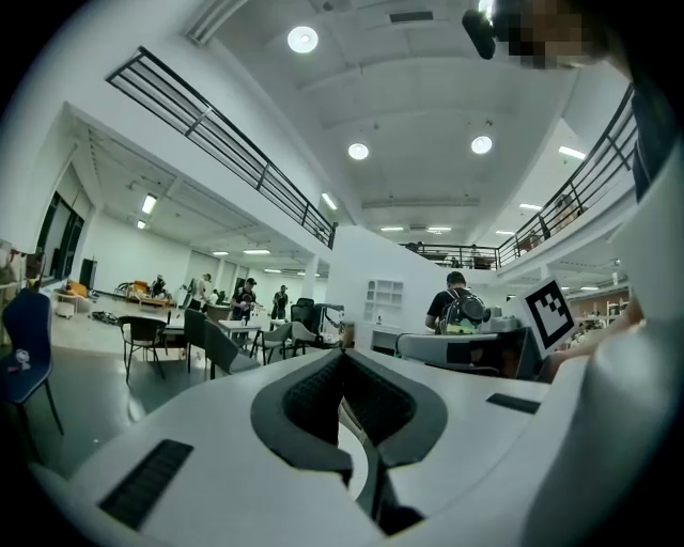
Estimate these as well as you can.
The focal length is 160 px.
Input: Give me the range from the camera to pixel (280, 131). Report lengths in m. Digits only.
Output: 3.276
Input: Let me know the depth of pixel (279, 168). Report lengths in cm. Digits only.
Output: 347.7
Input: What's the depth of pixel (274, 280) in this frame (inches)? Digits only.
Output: 299.5
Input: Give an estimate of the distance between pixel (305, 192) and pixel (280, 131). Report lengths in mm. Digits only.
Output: 1836
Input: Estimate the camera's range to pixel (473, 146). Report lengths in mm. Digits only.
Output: 2860
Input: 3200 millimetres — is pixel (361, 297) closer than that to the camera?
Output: nope
